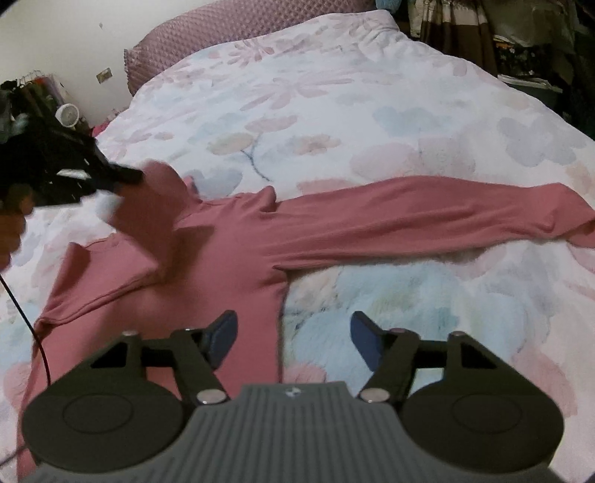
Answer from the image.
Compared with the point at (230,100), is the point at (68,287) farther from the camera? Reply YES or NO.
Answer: NO.
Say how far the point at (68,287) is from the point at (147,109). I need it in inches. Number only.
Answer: 48.0
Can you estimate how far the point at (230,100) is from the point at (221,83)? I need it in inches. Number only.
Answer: 14.9
